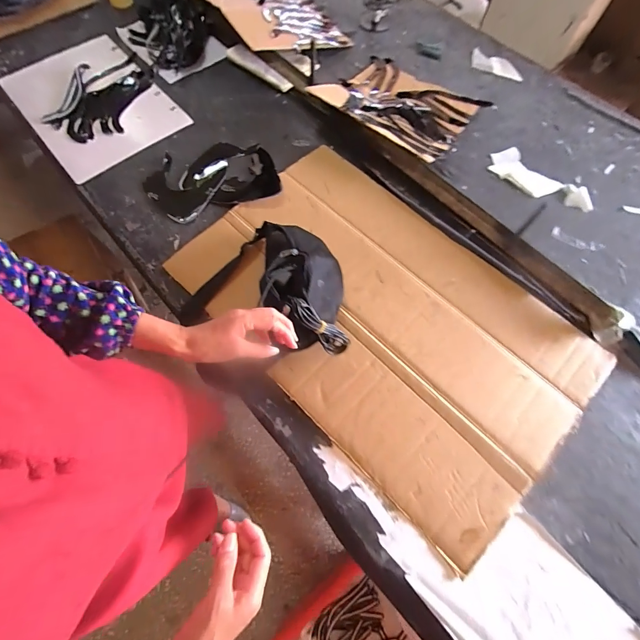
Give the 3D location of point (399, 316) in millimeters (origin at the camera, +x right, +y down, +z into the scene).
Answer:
(156, -7, 681)

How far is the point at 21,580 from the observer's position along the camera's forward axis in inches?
8.69

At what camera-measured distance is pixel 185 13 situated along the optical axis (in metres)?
1.151

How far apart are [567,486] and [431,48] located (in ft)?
3.989

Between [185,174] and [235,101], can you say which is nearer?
[185,174]

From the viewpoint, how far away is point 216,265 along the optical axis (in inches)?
29.59

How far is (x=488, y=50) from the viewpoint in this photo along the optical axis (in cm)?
106.9

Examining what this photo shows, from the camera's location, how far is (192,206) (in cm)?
80.5

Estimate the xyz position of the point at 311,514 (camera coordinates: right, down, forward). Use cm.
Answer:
(-3.0, 70.7, 124.8)

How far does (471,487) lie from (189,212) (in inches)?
31.20

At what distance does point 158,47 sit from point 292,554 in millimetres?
1693

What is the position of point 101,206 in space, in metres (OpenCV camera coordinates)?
(-0.512, -0.264, 0.814)

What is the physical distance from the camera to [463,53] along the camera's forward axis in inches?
41.57

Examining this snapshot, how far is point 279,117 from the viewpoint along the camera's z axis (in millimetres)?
930

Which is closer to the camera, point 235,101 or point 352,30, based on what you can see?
point 235,101

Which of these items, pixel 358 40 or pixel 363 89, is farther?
pixel 358 40

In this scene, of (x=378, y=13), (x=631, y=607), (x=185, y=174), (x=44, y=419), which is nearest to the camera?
(x=44, y=419)

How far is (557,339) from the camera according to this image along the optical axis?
2.207 ft

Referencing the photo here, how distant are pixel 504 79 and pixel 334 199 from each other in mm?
690

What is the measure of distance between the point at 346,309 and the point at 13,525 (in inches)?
21.37

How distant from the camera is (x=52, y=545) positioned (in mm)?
248

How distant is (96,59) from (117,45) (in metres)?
0.092

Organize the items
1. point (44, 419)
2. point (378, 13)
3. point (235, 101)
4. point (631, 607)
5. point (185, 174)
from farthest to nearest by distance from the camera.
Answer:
point (378, 13) > point (235, 101) > point (185, 174) > point (631, 607) > point (44, 419)
